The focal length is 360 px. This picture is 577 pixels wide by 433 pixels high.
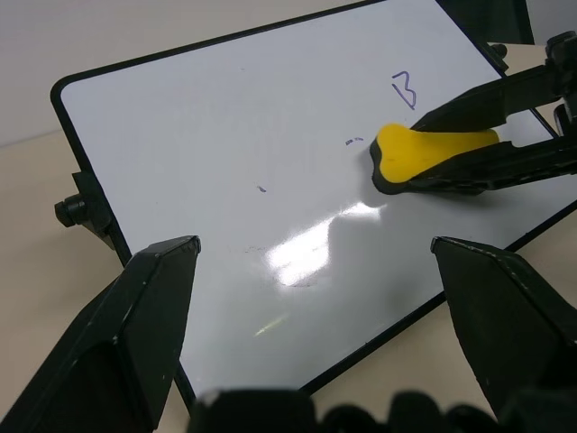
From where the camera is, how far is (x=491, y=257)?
0.258 ft

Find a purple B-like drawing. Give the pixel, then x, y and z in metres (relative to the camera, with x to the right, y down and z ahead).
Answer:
[406, 88], at (0.079, -0.089, 0.236)

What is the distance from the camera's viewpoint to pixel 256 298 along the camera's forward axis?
6.46 inches

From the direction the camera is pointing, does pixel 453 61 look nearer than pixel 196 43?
No

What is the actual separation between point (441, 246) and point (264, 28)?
0.191 m

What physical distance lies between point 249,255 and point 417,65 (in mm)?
184

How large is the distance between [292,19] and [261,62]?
1.89 inches

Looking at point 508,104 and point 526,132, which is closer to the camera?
point 508,104

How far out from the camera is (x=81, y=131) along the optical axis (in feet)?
0.579

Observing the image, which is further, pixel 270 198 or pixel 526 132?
pixel 526 132

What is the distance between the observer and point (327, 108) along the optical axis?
0.705ft

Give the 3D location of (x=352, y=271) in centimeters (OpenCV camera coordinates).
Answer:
(3.3, 2.5, 17.8)

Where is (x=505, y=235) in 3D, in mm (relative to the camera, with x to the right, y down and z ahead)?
(127, 9, 206)

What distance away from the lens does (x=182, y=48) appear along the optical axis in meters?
0.210

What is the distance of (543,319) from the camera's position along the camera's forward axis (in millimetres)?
64

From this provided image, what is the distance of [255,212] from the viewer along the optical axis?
180 mm

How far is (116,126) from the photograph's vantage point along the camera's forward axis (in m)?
0.181

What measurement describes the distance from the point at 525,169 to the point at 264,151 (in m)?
0.127
